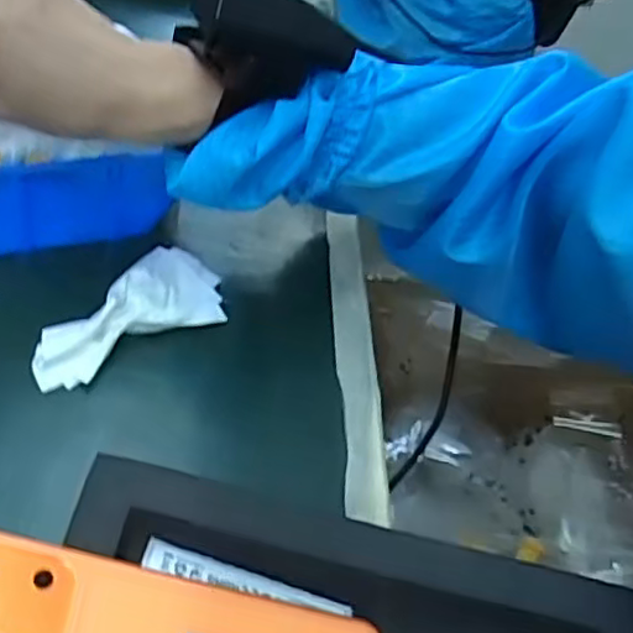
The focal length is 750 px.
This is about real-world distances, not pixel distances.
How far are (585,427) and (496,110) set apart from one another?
65.1 centimetres

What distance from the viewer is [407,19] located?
3.100ft

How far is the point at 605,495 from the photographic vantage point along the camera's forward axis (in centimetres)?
92.8

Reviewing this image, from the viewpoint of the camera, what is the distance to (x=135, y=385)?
0.355m

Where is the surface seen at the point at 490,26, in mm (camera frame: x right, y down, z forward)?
(215, -368, 958)

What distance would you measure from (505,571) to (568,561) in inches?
23.38

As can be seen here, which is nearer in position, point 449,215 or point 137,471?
point 137,471

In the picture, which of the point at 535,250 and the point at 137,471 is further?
the point at 535,250

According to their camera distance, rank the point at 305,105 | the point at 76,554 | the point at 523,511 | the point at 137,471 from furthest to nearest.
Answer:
the point at 523,511 > the point at 305,105 > the point at 137,471 > the point at 76,554

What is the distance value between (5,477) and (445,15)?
83.7 centimetres

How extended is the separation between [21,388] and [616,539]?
29.63 inches

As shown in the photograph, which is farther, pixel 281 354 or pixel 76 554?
pixel 281 354

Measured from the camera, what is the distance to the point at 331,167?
0.358 meters

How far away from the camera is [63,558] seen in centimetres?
25.6

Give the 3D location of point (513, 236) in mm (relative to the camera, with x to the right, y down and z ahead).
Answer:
(92, -39, 370)

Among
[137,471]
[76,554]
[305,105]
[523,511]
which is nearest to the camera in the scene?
[76,554]

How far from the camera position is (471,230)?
1.222ft

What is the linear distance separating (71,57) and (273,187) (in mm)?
106

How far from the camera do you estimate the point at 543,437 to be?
36.36 inches

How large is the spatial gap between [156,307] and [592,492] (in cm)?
70.0

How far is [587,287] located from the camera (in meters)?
0.358

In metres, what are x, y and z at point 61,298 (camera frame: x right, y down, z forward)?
(-0.135, -0.009, 0.379)

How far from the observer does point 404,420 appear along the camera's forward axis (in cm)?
89.0
